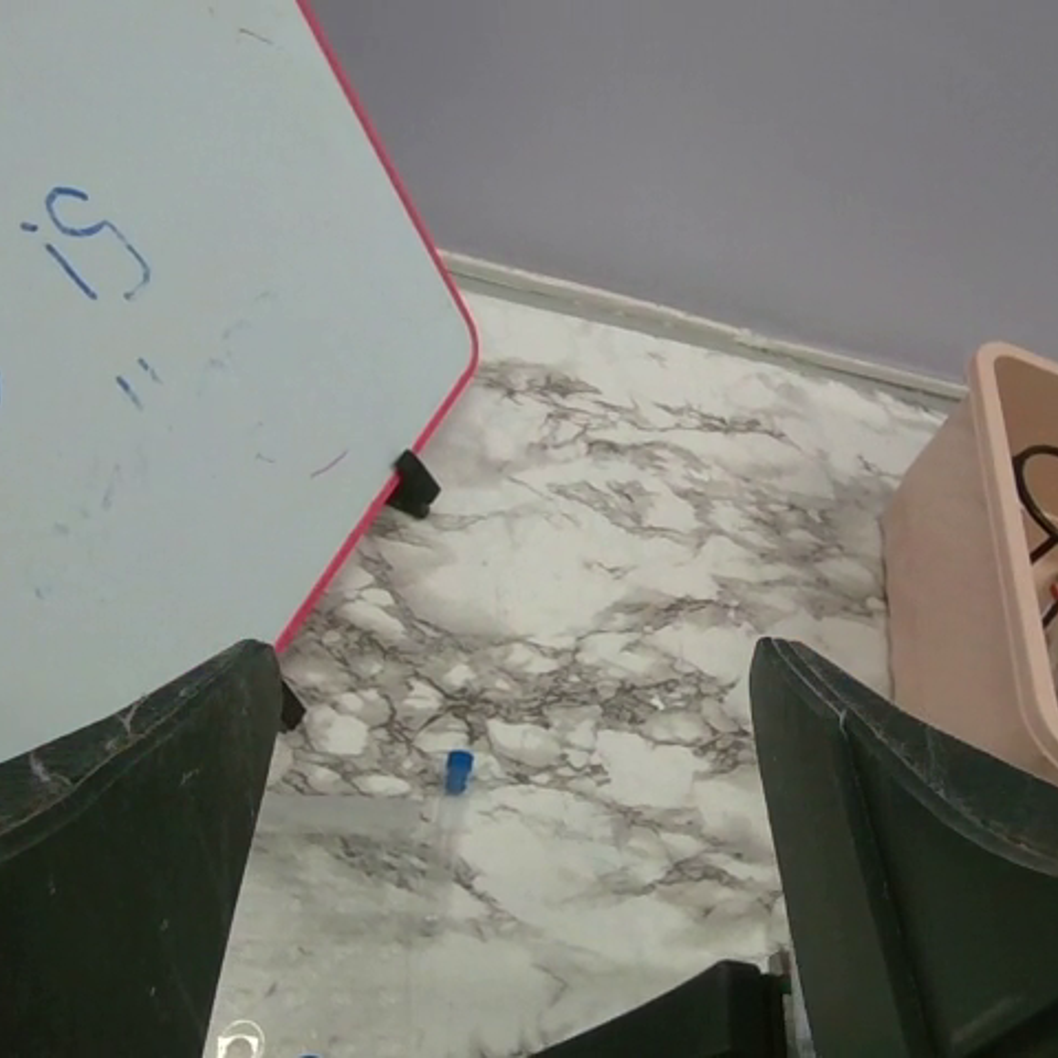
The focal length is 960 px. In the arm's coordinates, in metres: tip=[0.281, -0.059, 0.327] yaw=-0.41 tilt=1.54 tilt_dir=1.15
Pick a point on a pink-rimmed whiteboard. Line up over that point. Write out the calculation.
Pink-rimmed whiteboard: at (47, 325)
Going straight down, the gripper lands at: (299, 1041)
Gap right in the picture: about -0.144 m
Gap up in the picture: about 0.209 m
Picture right, in the arm's axes = (cos(yaw), sin(yaw)) = (cos(-0.41), sin(-0.41)) = (0.917, -0.399)
Picture up, in the arm's axes = (-sin(yaw), cos(yaw)) = (0.399, 0.917)
Move = gap right * picture right + gap up * picture up = -0.144 * (0.917, -0.399) + 0.209 * (0.399, 0.917) = (-0.049, 0.249) m
New position = tip + move = (0.281, -0.059) + (-0.049, 0.249) = (0.232, 0.190) m
Length of the move = sqrt((-0.049)^2 + 0.249^2) = 0.254 m
Lined up to begin with (within 0.02 m)? 0.254 >= 0.02, so no
